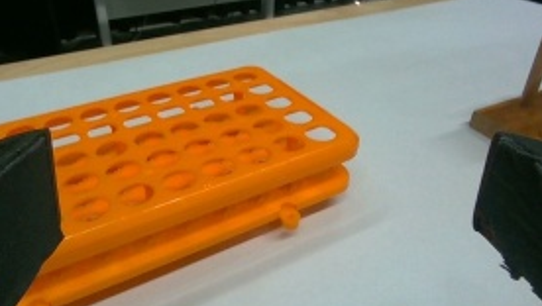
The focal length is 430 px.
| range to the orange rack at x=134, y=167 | 0.225 m |
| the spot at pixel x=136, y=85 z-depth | 0.401 m |
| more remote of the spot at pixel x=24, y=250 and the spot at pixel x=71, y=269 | the spot at pixel x=71, y=269 |
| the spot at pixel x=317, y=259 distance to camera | 0.241 m |
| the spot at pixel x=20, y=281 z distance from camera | 0.072 m |
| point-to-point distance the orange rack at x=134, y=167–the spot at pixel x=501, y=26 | 0.527 m |
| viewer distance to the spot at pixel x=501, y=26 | 0.565 m |
